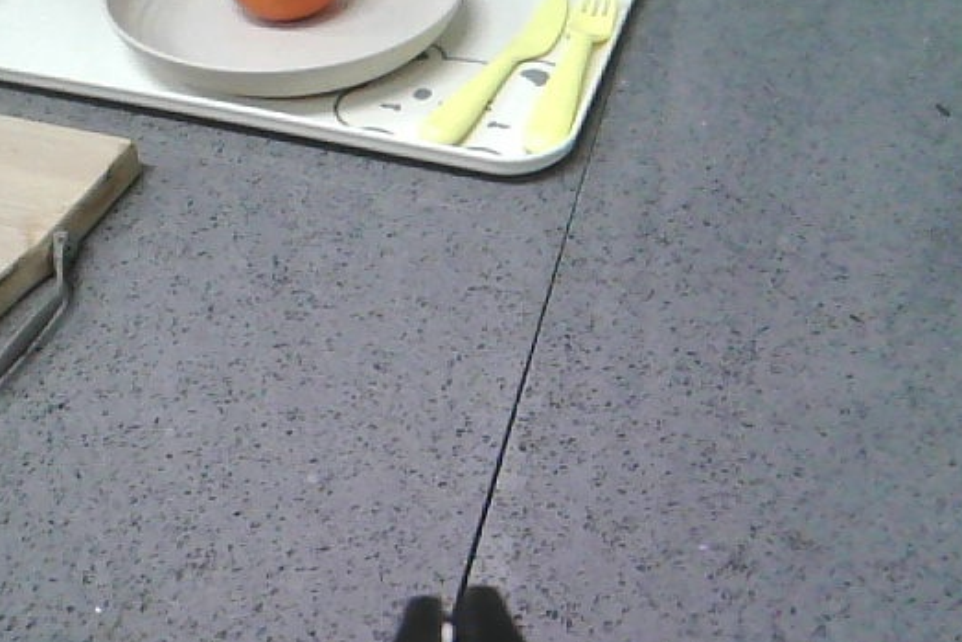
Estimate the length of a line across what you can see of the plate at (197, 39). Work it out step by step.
Actual span ≈ 15.3 cm
Edge pixels: (129, 45), (427, 45)
Span in the image = 427 − 129 = 298 px
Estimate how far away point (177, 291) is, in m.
0.385
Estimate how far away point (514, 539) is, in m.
0.305
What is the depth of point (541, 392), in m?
0.347
